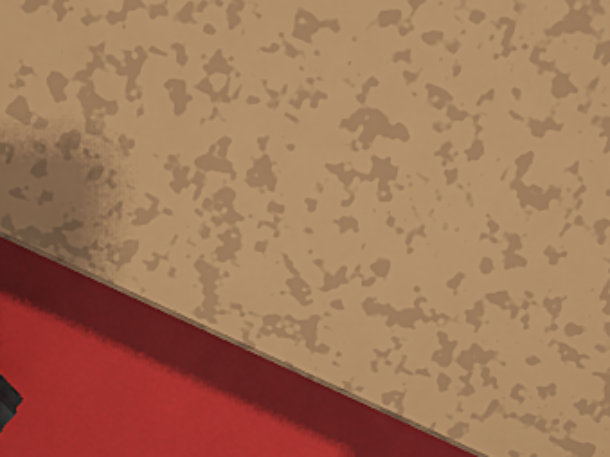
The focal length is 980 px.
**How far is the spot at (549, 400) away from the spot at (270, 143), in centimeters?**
3.3 cm

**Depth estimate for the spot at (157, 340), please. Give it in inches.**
4.9 in

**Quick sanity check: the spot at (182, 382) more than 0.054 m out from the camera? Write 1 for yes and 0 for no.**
1

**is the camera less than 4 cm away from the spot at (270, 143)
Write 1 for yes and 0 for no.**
0

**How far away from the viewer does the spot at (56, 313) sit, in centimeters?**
12.3 cm

